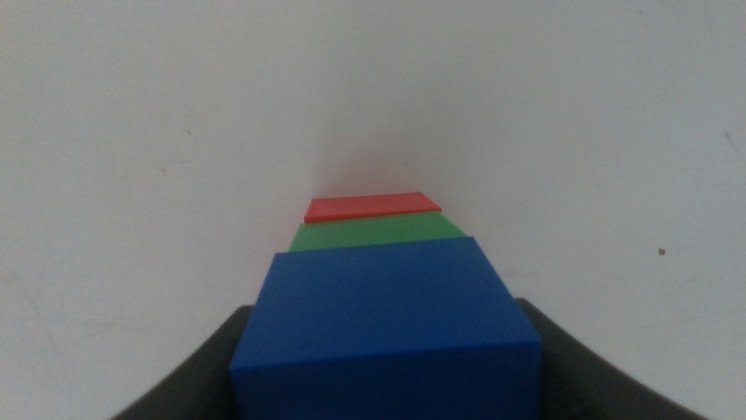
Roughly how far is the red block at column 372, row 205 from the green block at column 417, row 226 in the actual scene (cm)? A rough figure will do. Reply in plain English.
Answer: I get 3 cm.
